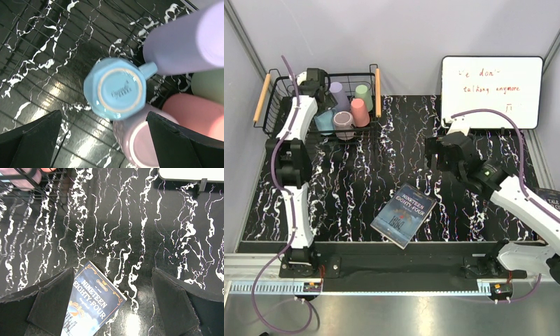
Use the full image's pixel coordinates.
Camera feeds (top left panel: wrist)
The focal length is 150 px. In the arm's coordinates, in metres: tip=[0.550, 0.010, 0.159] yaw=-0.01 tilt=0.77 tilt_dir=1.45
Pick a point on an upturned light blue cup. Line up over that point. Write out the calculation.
Upturned light blue cup: at (116, 90)
Where the gripper would land: (103, 110)
Error right in the picture ≈ 0.013 m
Error up in the picture ≈ 0.021 m
Picture right, in the arm's axes = (cos(yaw), sin(yaw)) = (cos(-0.01), sin(-0.01)) = (1.000, -0.010)
Picture up, in the arm's axes = (-sin(yaw), cos(yaw)) = (0.010, 1.000)
Move = error right · picture right + error up · picture up = 0.013 · (1.000, -0.010) + 0.021 · (0.010, 1.000) = (0.013, 0.021) m
New position = tip + move = (0.550, 0.010) + (0.013, 0.021) = (0.563, 0.031) m
Distance to move = √(0.013² + 0.021²) = 0.025 m
Lined up already (within 0.02 m)? 0.025 ≥ 0.02, so no
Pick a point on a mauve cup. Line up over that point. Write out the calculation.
Mauve cup: at (141, 144)
Where the gripper would land: (103, 110)
Error right in the picture ≈ 0.048 m
Error up in the picture ≈ -0.047 m
Picture right, in the arm's axes = (cos(yaw), sin(yaw)) = (cos(-0.01), sin(-0.01)) = (1.000, -0.010)
Picture up, in the arm's axes = (-sin(yaw), cos(yaw)) = (0.010, 1.000)
Move = error right · picture right + error up · picture up = 0.048 · (1.000, -0.010) + (-0.047) · (0.010, 1.000) = (0.048, -0.047) m
New position = tip + move = (0.550, 0.010) + (0.048, -0.047) = (0.598, -0.037) m
Distance to move = √(0.048² + (-0.047)²) = 0.067 m
Lined up already (within 0.02 m)? 0.067 ≥ 0.02, so no
